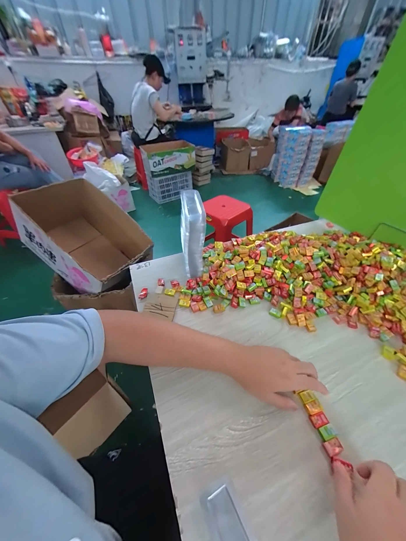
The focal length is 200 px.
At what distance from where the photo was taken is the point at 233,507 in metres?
0.268

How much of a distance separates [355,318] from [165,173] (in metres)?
2.254

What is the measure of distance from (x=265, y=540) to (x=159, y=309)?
1.282 ft

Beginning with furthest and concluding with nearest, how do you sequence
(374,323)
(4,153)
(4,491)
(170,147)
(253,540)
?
(170,147), (4,153), (374,323), (253,540), (4,491)

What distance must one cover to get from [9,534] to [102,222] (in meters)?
1.206

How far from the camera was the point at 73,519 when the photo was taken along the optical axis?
21.4 cm

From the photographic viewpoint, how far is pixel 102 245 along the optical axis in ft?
4.036

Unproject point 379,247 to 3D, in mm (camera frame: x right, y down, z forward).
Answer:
(513, -65, 579)

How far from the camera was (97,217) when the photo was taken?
1151mm

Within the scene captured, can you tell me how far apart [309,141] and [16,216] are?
2.780m

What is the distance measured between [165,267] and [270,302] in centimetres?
31.7

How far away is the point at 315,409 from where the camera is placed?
345mm

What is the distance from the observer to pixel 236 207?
1271 mm

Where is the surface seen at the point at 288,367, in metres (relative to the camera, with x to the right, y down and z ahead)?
(0.143, 0.163, 0.336)

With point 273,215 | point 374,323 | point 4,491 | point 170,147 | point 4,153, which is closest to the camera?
point 4,491

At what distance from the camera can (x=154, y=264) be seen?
626 millimetres

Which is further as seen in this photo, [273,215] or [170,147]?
[273,215]

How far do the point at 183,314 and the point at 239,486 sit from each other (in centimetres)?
30.7

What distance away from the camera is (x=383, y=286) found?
1.662ft

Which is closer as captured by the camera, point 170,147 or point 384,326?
point 384,326

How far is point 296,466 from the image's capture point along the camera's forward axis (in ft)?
0.975

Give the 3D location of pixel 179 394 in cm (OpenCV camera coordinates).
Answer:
(-4.3, 22.7, 36.5)
